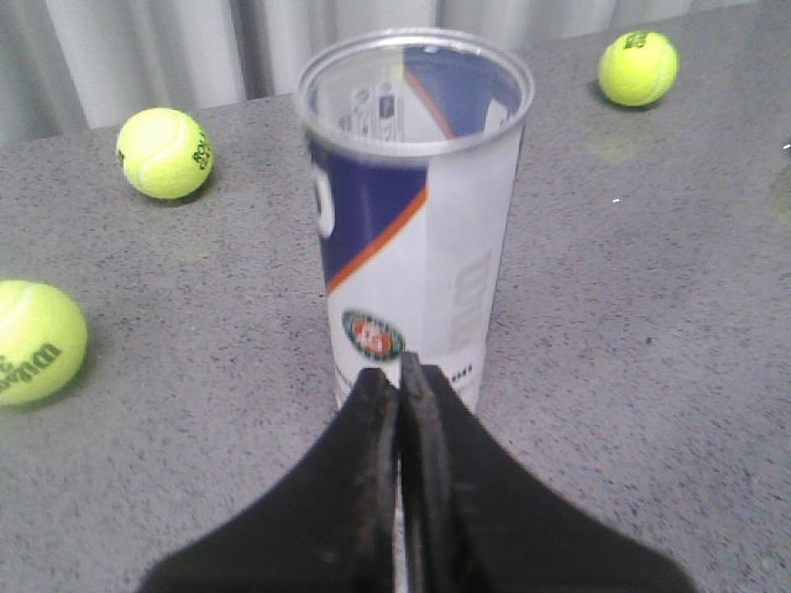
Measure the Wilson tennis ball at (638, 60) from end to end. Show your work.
Real size: about 6.5 cm
Opposite edges: (638, 31), (638, 105)
Apparent size = 105 - 31 = 74 px
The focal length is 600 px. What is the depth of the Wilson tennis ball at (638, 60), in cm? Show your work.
Distance = focal length * real size / apparent size = 600 * 6.5 / 74 = 52.7 cm
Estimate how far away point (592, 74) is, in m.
0.624
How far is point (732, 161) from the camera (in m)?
0.516
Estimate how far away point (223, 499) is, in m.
0.309
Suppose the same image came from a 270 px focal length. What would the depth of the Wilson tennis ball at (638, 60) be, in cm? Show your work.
Distance = focal length * real size / apparent size = 270 * 6.5 / 74 = 23.7 cm
